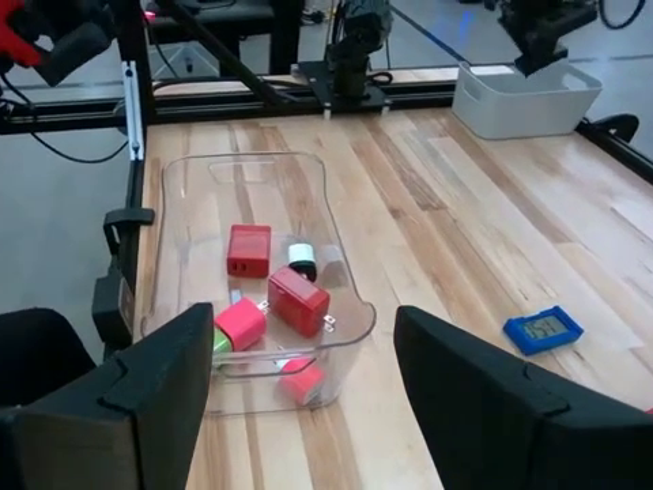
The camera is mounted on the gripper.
[request] If the image were rotated 180 degrees in its own plane, which side of the small red rectangular block at (298, 300) would the blue clock be on, left or right?
[reply] left
[request] Which side of the small red rectangular block at (298, 300), right or left in the camera view, faces away from the blue clock?
[reply] left
